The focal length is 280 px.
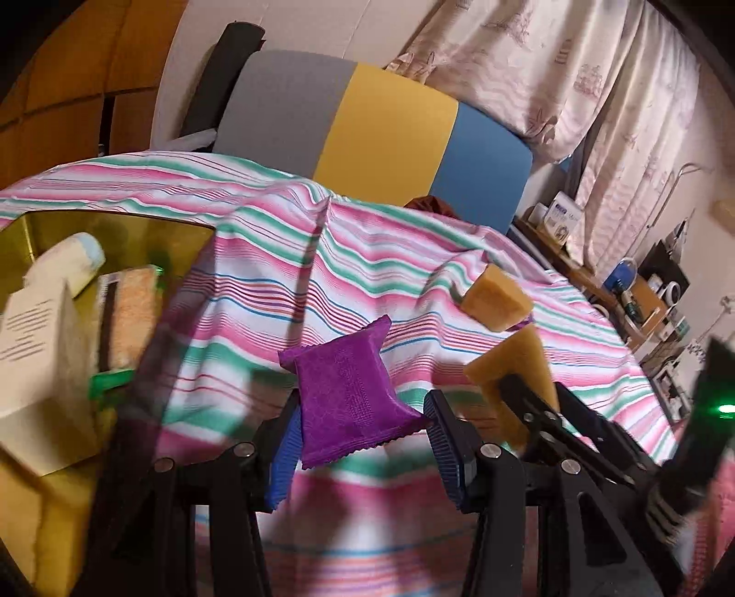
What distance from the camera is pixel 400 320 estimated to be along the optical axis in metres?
0.25

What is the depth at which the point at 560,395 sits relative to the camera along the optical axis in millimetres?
173

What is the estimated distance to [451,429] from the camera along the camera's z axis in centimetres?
8.5

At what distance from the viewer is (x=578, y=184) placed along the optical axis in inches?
37.41

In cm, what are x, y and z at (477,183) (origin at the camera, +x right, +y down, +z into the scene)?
(39.5, -48.6, 85.1)

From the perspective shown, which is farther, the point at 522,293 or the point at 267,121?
the point at 267,121

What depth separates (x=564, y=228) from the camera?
1004 mm

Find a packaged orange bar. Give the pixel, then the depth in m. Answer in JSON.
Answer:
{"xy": [132, 316], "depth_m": 0.129}

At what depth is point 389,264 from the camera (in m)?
0.32

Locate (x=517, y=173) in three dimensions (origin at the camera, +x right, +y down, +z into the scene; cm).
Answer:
(58.0, -55.9, 85.0)

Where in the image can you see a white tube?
(69, 266)

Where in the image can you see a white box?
(41, 363)

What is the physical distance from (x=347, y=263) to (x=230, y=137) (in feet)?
2.62

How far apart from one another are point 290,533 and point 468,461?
8.5 cm

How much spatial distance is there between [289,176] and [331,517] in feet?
1.46

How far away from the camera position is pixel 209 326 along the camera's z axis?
16.7 cm

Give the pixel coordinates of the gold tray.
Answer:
[115,229]

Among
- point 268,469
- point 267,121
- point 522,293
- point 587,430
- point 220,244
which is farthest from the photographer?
point 267,121

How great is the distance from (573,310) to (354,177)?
73.2cm

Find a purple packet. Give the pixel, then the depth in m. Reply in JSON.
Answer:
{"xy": [351, 398], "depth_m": 0.105}

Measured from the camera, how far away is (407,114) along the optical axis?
0.72 metres

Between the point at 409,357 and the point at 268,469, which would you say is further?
the point at 409,357
